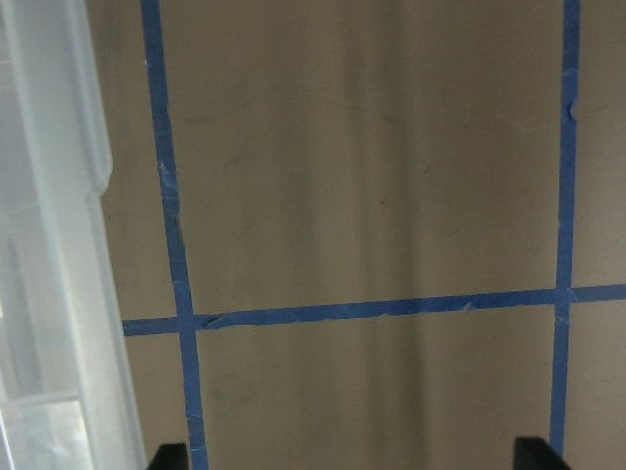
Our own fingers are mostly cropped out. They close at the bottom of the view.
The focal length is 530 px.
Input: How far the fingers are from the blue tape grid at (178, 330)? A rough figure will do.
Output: approximately 0.19 m
